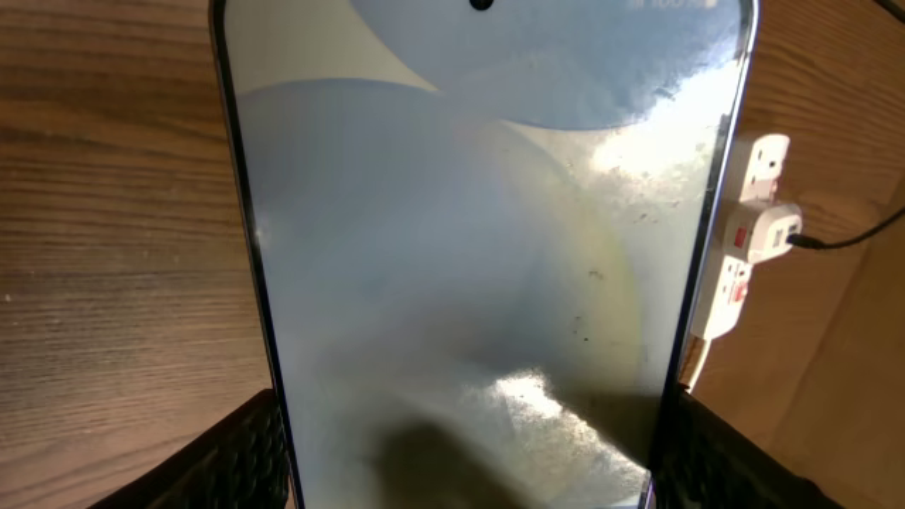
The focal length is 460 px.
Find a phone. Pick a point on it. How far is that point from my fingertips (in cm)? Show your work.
Where the fingertips would meet: pixel (449, 418), depth ≈ 9.5 cm
Phone: pixel (478, 142), depth ≈ 7.5 cm
Ahead = object depth - fingertip depth = 7.5 - 9.5 = -2.0 cm
Right of the fingertips ≈ 0.5 cm
Down from the fingertips ≈ -5.2 cm
Distance = sqrt(ahead^2 + right^2 + down^2) = sqrt((-2.0)^2 + 0.5^2 + (-5.2)^2) = 5.6 cm
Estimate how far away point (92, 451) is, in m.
0.238
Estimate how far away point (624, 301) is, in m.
0.084
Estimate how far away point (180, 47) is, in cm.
19.4
